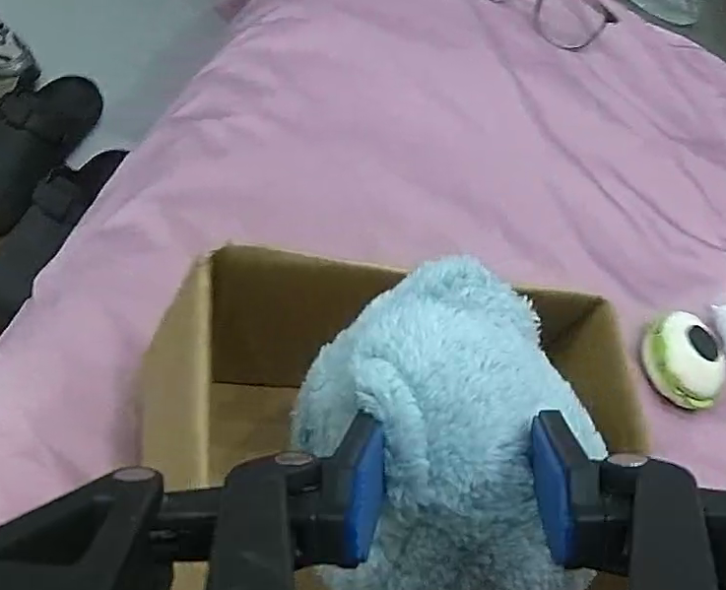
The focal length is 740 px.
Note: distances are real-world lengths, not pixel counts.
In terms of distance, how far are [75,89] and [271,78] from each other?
0.62 metres

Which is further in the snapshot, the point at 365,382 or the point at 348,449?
the point at 365,382

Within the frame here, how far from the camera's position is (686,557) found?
72 millimetres

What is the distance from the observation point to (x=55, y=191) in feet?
2.63

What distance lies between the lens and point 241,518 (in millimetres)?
89

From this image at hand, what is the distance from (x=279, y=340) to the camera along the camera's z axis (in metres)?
0.28

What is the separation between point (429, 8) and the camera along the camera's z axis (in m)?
0.50

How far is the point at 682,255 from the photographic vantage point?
0.46 m

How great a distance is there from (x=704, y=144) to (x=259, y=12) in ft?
1.22

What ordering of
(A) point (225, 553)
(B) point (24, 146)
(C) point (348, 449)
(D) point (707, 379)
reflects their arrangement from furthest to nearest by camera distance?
(B) point (24, 146)
(D) point (707, 379)
(C) point (348, 449)
(A) point (225, 553)

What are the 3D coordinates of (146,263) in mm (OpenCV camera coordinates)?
(-99, -13, 325)

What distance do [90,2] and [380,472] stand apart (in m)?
1.20

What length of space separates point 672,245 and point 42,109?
30.19 inches

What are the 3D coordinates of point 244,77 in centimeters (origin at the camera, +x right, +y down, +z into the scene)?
(-7.2, -12.7, 41.7)

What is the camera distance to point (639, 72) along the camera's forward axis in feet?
1.85

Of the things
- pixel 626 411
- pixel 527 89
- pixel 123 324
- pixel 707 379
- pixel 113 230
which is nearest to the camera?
pixel 626 411

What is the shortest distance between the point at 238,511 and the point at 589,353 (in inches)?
8.42

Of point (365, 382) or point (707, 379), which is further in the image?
point (707, 379)

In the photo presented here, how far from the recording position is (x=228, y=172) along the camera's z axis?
1.211 ft

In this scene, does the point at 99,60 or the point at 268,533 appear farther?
the point at 99,60

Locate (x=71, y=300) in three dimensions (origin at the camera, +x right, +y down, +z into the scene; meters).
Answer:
(-0.131, 0.004, 0.310)

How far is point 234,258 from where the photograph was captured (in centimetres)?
23.4

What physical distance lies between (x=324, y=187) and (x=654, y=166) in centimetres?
25.9
